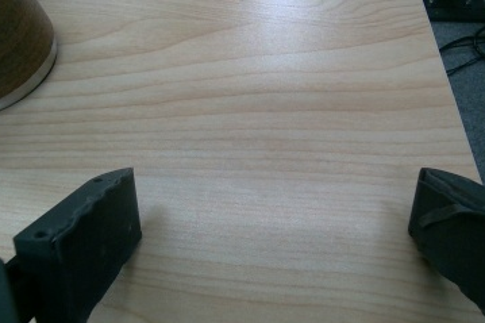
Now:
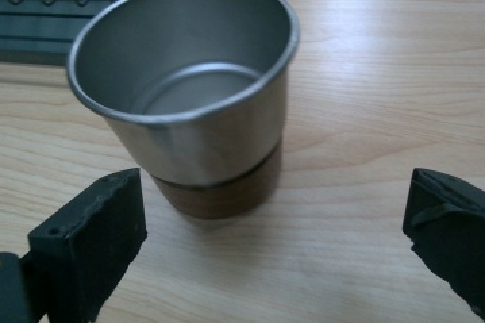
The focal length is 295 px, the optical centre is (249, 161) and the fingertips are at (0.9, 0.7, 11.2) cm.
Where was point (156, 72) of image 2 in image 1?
out of view
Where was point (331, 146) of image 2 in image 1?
[129, 34]
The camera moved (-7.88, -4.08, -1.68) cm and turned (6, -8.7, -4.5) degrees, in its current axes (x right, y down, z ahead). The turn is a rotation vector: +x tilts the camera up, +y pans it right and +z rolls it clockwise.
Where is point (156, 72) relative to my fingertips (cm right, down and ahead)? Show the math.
In image 1: out of view, so can't triangulate
Estimated depth ≈ 13.7 cm
Right of the camera = (x - centre x) * depth / focal length = (156 - 249) * 13.7 / 295 = -4.3 cm
Down from the camera = (y - centre y) * depth / focal length = (72 - 161) * 13.7 / 295 = -4.1 cm
Offset = (right, down, depth) - fingertips = (-4.3, -4.1, 13.7) - (0.9, 0.7, 11.2) = (-5.2, -4.8, 2.5) cm
Between the fingers? no
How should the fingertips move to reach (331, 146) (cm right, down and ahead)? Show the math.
In image 1: (129, 34)
Lens distortion: small
With the camera's turn undone = (129, 34) rotated by (-6, 8.7, 4.5) degrees = (190, 67)
Disparity in x = 190 - 331 = -141 px
Pixels from centre = 190 - 249 = -59 px
Depth = (focal length * move right - pixels from centre * move ahead) / disparity = (295 * (-7.88) - (-59) * (-1.68)) / (-141) = (-2324.6 - 99.12) / (-141) = -2423.72 / (-141) = 17.2 cm
Right of the camera = (x - centre x) * depth / focal length = (331 - 249) * 17.2 / 295 = 4.8 cm
Down from the camera = (y - centre y) * depth / focal length = (146 - 161) * 17.2 / 295 = -0.9 cm
Offset = (right, down, depth) - fingertips = (4.8, -0.9, 17.2) - (0.9, 0.7, 11.2) = (3.9, -1.6, 6.0) cm
Between the fingers? no
